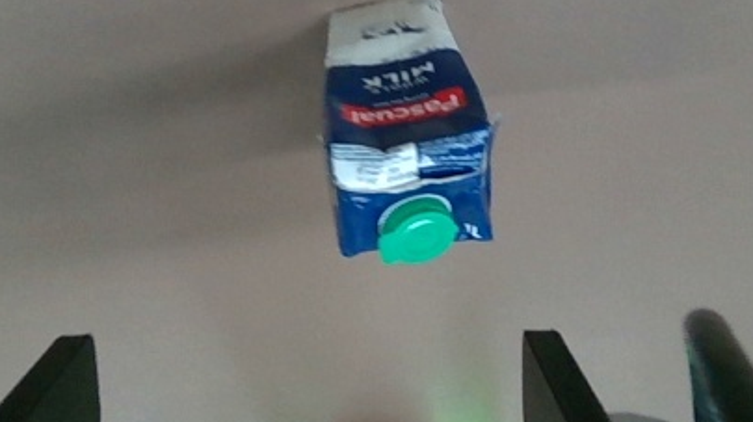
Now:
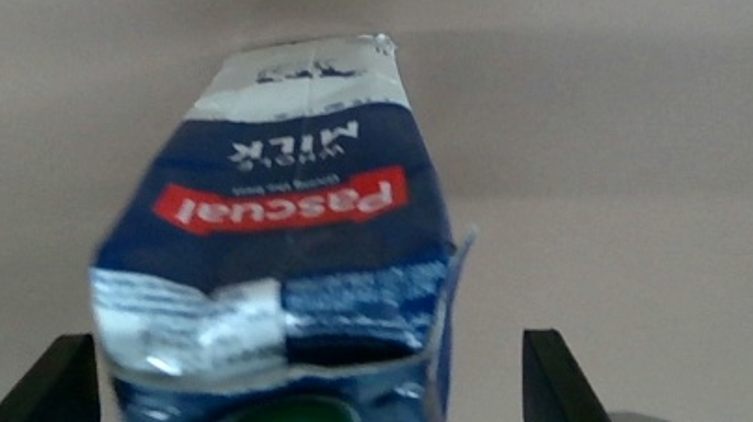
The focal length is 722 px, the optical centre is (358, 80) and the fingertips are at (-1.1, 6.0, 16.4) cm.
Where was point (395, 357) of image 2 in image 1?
[467, 173]
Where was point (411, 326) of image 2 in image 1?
[473, 158]
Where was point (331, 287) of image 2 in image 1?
[438, 143]
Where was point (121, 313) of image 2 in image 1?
[347, 161]
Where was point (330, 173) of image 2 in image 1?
[422, 92]
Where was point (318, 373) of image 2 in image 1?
[434, 181]
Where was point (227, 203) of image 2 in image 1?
[373, 111]
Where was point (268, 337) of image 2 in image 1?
[411, 167]
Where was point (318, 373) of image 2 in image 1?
[434, 181]
